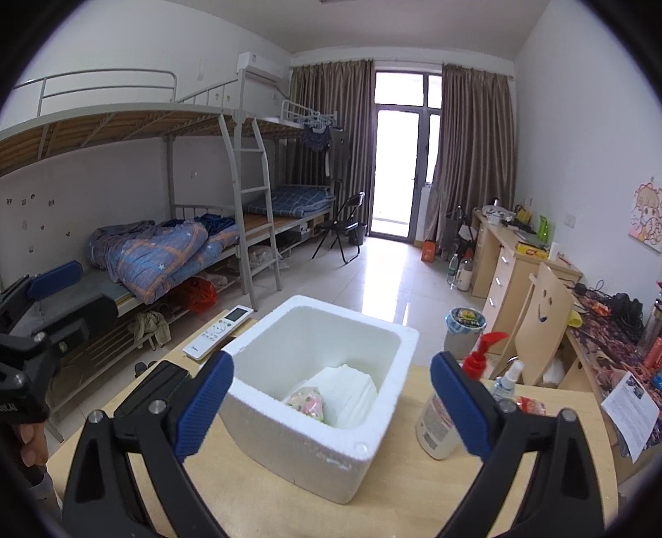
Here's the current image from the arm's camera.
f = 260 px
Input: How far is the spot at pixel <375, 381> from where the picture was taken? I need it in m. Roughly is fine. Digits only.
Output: 0.30
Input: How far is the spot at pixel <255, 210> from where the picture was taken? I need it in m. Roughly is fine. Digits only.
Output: 2.89
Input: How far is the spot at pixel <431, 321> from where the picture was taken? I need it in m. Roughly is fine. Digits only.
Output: 1.85
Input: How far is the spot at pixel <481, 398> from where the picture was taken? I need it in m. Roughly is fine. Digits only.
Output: 0.07
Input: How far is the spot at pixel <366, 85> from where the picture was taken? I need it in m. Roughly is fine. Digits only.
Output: 2.75
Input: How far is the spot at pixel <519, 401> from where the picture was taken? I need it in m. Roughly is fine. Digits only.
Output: 0.32
